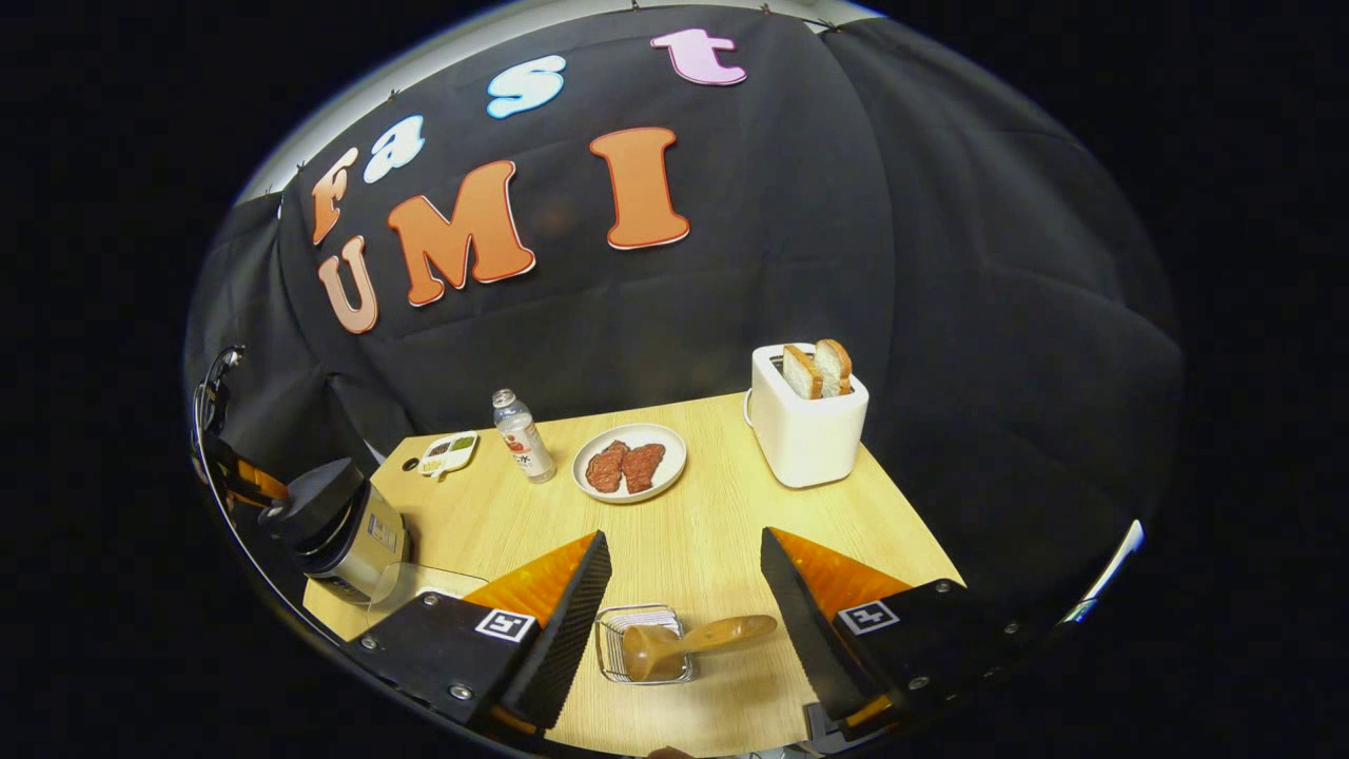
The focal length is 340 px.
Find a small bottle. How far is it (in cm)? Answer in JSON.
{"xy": [512, 417], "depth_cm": 49.8}
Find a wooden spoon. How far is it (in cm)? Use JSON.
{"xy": [738, 630], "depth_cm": 13.7}
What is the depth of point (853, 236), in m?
0.602
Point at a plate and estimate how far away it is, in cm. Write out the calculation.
Position in the image: (634, 433)
Edge pixels: (573, 477), (687, 449)
Size in pixels = √((687 - 573)² + (477 - 449)²) = 117 px
Actual size ≈ 20.2 cm
Depth = focal length × actual size / size in pixels = 340 × 20.2 / 117 = 58.7 cm
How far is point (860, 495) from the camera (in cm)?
40.2
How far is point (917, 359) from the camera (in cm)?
62.3
